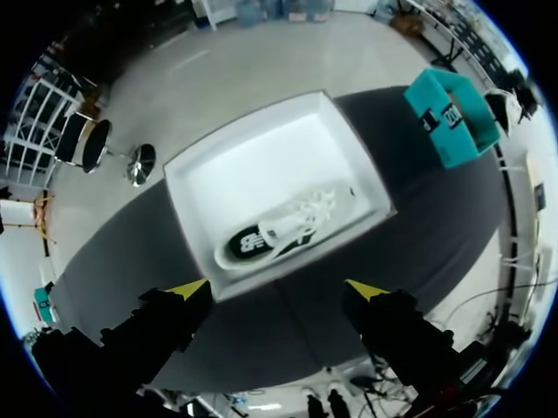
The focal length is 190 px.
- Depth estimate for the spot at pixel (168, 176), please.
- I'd say 325mm.
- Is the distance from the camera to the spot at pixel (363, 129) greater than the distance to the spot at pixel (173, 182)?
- Yes.
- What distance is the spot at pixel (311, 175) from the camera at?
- Close to 404mm.
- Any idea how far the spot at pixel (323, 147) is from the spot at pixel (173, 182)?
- Best guess: 347mm.
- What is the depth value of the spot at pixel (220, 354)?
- About 390mm from the camera.
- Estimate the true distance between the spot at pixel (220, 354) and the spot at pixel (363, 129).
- ~732mm
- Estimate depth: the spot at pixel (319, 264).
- Roughly 396mm.
